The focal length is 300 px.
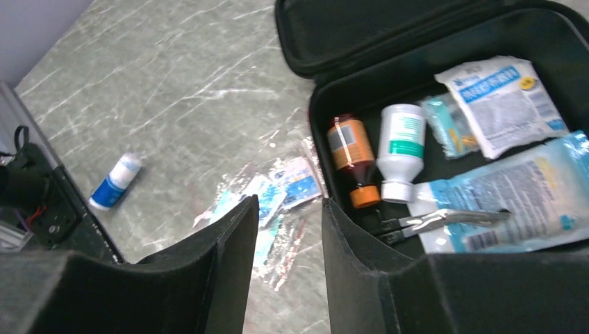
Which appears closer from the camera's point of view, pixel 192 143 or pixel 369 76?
pixel 369 76

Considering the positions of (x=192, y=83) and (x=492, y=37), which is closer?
(x=492, y=37)

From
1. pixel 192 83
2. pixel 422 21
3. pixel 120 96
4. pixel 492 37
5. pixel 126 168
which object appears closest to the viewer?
pixel 422 21

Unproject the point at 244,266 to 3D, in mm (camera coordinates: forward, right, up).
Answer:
(110, -20, -37)

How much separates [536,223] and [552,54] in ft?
0.542

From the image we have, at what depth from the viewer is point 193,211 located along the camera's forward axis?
1.335 feet

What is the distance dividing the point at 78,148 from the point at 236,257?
53.5cm

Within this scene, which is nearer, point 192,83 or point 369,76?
point 369,76

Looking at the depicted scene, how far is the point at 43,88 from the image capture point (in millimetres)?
564

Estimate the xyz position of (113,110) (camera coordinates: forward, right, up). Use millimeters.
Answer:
(498, -310, 92)

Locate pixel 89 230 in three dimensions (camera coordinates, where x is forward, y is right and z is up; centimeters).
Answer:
(44.6, -31.4, -9.7)

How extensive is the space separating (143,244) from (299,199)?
233 mm

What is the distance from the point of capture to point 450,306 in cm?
3.0

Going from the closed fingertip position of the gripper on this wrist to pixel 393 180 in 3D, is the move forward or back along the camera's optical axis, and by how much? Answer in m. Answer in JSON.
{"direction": "forward", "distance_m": 0.158}

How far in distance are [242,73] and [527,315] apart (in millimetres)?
454

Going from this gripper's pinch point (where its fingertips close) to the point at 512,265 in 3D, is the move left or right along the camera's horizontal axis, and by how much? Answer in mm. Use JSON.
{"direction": "right", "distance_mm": 29}

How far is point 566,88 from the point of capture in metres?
0.292

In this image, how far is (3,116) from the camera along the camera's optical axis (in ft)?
1.872

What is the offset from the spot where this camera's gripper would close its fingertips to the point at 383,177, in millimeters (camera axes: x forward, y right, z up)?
(175, 95, 6)

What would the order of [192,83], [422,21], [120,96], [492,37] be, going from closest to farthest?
[422,21]
[492,37]
[192,83]
[120,96]

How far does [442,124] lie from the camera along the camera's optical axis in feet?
1.063

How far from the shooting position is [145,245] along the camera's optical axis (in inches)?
16.29

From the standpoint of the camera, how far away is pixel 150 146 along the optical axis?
0.457m

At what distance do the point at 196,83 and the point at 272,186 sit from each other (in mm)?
219

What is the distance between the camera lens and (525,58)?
31.7cm

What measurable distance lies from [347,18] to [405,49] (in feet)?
0.276

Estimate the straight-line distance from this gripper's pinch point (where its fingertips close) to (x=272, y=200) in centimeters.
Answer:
21.8
